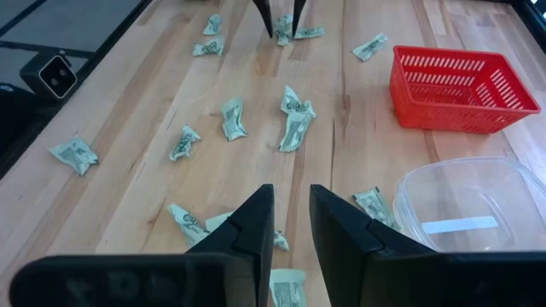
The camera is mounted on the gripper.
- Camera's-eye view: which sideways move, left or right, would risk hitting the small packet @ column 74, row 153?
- left
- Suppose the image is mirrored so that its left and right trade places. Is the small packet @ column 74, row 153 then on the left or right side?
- right
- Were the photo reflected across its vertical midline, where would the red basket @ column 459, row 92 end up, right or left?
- left
